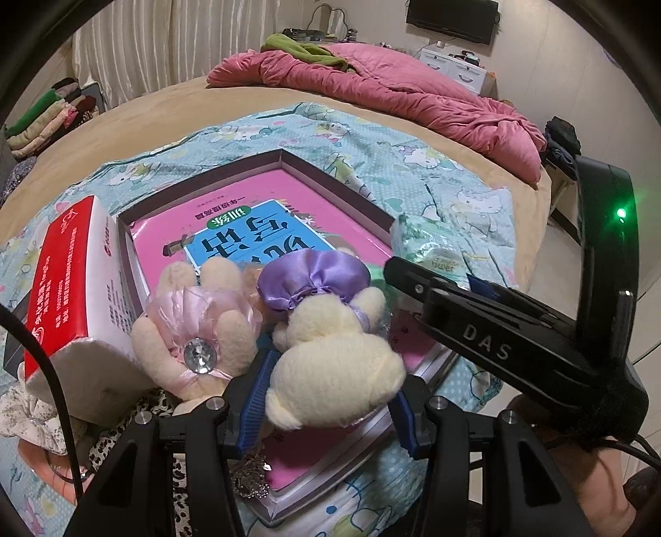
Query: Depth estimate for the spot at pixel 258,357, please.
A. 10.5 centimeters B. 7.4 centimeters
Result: A
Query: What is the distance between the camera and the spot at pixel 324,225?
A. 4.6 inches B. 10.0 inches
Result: B
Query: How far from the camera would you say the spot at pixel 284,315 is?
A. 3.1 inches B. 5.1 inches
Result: B
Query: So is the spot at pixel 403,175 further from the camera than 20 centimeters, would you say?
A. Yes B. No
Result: A
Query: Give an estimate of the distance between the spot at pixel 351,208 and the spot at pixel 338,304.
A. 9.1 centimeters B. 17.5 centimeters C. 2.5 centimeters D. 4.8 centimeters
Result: B
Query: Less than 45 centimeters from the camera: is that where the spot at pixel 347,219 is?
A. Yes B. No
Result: A
